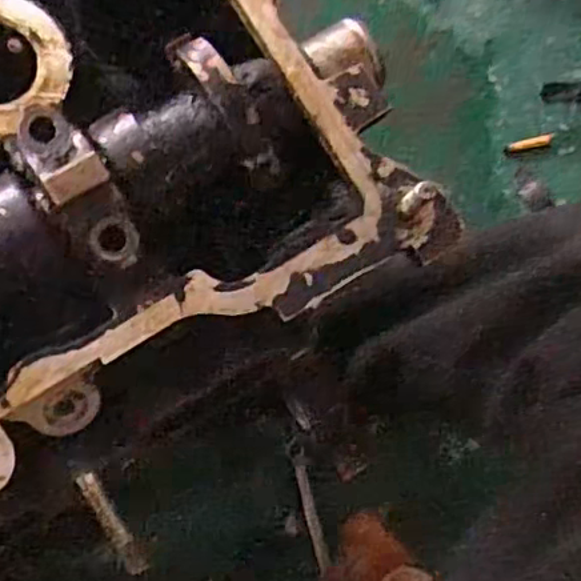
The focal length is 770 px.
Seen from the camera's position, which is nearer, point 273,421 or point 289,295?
point 289,295

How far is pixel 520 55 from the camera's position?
2.523 feet

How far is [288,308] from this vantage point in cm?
22.0

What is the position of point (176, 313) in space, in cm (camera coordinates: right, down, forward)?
(-3.2, 0.7, 21.7)

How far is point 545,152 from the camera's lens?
0.77m

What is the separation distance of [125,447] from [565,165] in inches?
19.92

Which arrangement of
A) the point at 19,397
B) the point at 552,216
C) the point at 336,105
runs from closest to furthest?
the point at 19,397 → the point at 336,105 → the point at 552,216

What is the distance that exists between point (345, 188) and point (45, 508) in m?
0.58

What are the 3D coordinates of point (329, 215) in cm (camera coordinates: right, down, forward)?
(1.1, -2.2, 22.6)

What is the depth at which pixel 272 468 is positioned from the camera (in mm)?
738

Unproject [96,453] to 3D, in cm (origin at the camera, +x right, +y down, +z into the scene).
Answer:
(-18.1, 15.3, 71.4)

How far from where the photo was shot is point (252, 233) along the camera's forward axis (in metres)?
0.22

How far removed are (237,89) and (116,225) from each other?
0.151 feet

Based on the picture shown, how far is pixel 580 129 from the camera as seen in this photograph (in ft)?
2.51

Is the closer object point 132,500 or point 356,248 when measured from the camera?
point 356,248

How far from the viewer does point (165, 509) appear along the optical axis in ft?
2.41

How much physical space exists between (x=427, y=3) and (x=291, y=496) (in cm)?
50.1

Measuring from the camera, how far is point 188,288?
0.22 m

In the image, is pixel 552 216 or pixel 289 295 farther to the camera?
pixel 552 216

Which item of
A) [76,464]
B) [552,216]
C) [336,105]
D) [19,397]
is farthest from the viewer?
[76,464]

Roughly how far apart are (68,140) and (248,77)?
0.05 meters

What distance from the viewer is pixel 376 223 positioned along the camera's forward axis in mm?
226

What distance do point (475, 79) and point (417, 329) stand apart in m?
0.35
